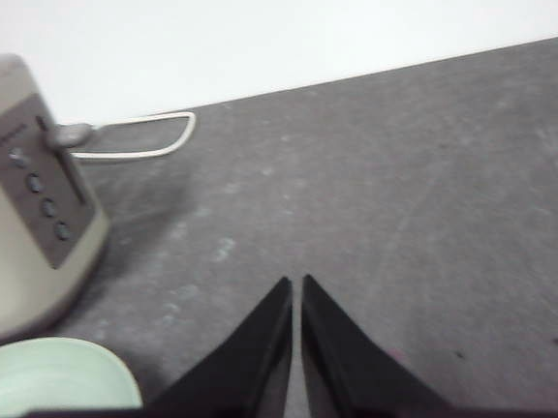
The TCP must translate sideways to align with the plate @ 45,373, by 161 millimetres to the left.
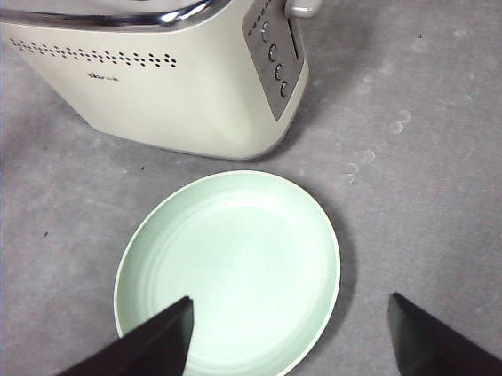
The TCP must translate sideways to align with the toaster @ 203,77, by 65 millimetres to the left.
